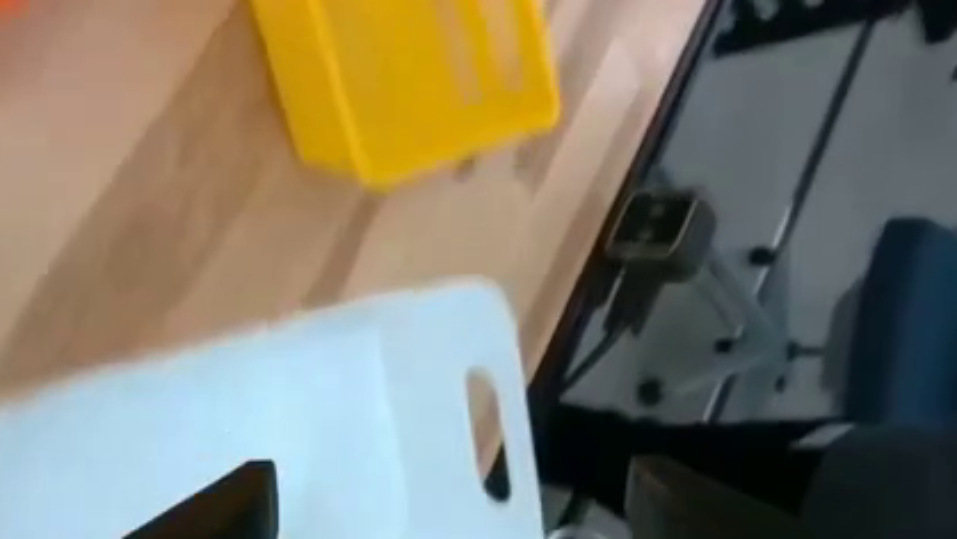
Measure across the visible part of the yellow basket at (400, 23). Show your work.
Actual size ≈ 11.3 cm
Edges: (275, 73), (539, 17)
Apparent size = √((539 − 275)² + (73 − 17)²) = 270 px
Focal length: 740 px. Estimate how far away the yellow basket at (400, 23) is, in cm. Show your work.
Depth = focal length × actual size / apparent size = 740 × 11.3 / 270 = 31.0 cm
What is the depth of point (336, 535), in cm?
34.6
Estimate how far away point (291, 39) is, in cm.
26.8
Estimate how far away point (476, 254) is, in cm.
38.0
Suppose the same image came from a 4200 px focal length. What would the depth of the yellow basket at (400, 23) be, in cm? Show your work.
Depth = focal length × actual size / apparent size = 4200 × 11.3 / 270 = 175.8 cm
